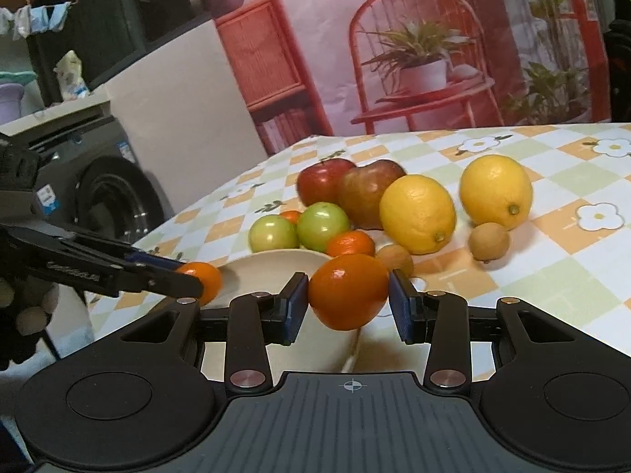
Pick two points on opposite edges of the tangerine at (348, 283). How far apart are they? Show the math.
Actual size ≈ 3.3 cm
Opposite edges: (348, 253), (348, 330)
Size in pixels = 330 - 253 = 77 px
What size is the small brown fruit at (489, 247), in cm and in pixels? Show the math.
Actual size ≈ 2.6 cm
Opposite edges: (489, 222), (489, 261)
Size in pixels = 261 - 222 = 39 px
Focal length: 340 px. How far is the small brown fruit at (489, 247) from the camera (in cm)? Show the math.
Depth = focal length × actual size / size in pixels = 340 × 2.6 / 39 = 22.7 cm
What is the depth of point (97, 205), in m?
1.12
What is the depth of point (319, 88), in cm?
94.3
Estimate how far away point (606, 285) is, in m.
0.15
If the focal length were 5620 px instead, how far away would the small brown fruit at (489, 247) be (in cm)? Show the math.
Depth = focal length × actual size / size in pixels = 5620 × 2.6 / 39 = 374.7 cm
